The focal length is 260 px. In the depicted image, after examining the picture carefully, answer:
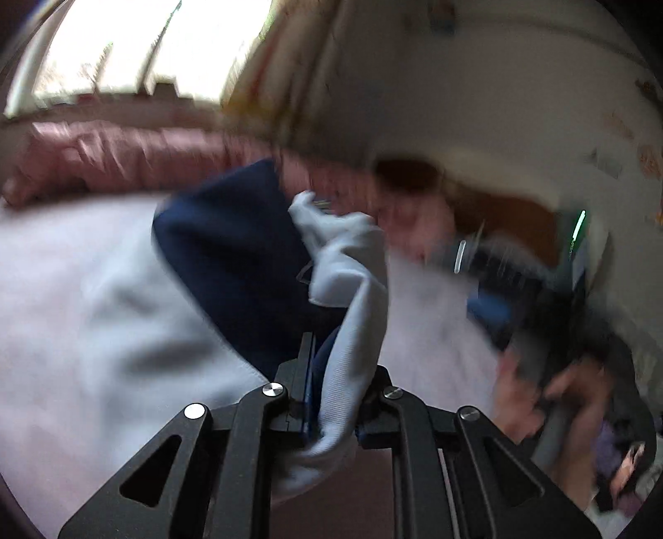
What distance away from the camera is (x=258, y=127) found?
3.109 ft

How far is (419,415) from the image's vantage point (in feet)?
0.220

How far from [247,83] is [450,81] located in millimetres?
1223

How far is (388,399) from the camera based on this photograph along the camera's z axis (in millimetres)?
78

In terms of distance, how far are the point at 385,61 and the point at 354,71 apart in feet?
1.010

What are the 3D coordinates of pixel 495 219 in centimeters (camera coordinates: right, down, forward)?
(80.9, -28.5, 102.8)

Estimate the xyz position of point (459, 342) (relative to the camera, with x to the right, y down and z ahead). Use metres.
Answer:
(0.234, 0.117, 0.407)

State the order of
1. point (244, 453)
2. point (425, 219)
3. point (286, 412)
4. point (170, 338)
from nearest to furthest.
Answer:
point (244, 453), point (286, 412), point (170, 338), point (425, 219)

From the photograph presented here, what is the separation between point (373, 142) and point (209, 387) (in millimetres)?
1750

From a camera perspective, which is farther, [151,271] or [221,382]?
[151,271]

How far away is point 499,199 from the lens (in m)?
1.003

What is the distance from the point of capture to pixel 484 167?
3.456ft

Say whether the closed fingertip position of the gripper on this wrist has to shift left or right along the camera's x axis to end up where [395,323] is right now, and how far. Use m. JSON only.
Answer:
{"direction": "right", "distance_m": 0.110}

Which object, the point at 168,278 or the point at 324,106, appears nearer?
the point at 168,278

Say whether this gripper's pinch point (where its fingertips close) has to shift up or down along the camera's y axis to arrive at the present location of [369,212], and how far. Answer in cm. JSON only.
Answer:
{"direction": "up", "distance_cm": 26.6}

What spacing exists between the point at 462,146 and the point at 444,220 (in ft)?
2.186

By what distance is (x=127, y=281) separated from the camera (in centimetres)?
26.7

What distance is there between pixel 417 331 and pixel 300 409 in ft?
1.223

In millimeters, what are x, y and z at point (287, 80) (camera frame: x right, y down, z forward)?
(-185, -859, 857)

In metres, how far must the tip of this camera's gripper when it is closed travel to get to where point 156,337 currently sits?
0.197

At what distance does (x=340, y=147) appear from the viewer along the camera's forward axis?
4.705ft

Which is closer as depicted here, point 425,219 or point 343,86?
point 425,219

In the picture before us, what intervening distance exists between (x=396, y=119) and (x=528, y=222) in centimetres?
109.3

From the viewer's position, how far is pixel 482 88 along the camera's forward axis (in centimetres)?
97.6

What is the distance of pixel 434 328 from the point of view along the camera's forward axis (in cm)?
43.4

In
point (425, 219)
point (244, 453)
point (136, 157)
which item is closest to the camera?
point (244, 453)

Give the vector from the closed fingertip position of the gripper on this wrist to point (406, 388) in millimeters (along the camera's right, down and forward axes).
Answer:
(90, 94, 137)
